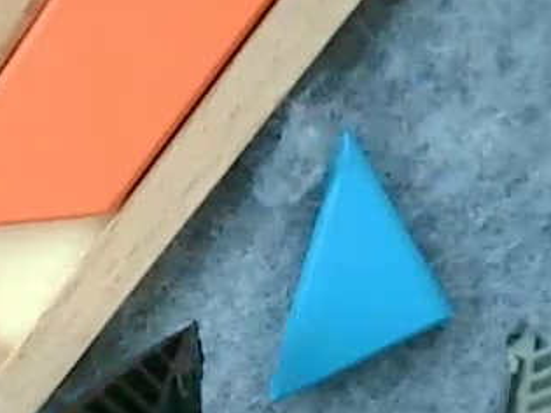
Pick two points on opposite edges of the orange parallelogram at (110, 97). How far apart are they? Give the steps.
Physical size ≈ 2.6 cm
Opposite edges: (26, 34), (167, 140)
Apparent size = √((167 - 26)² + (140 - 34)²) = 176 px
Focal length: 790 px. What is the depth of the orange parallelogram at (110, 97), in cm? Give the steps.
Depth = focal length × physical size / apparent size = 790 × 2.6 / 176 = 11.7 cm
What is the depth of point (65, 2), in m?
0.115
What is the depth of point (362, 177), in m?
0.125
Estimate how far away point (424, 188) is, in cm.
13.0
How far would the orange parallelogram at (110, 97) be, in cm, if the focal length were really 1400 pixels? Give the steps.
Depth = focal length × physical size / apparent size = 1400 × 2.6 / 176 = 20.7 cm
